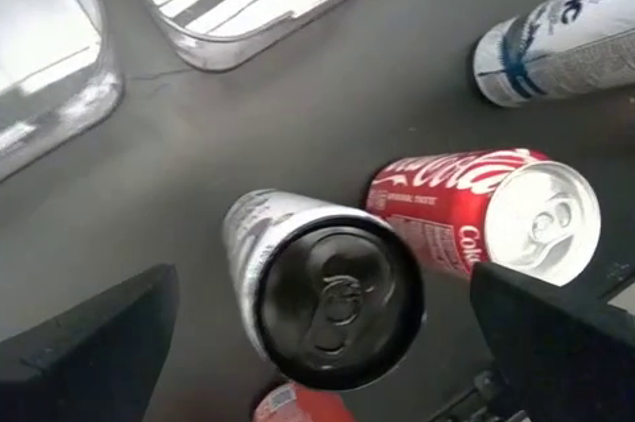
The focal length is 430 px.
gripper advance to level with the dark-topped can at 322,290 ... 16 mm
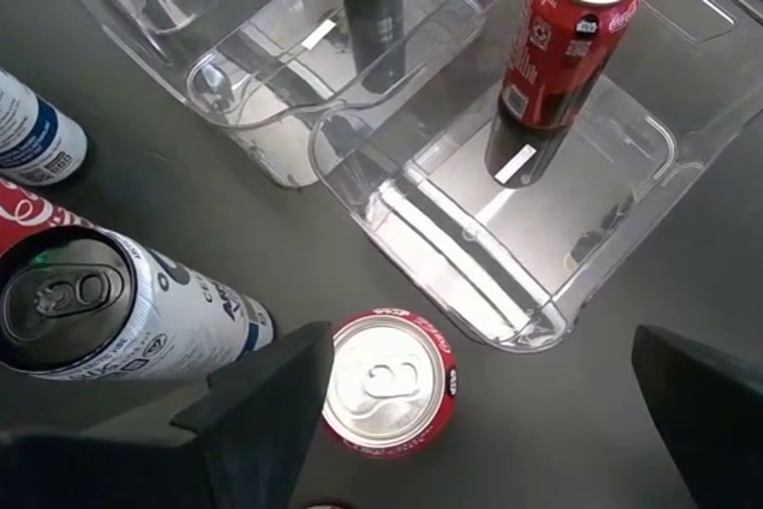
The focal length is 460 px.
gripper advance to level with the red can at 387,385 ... 65 mm
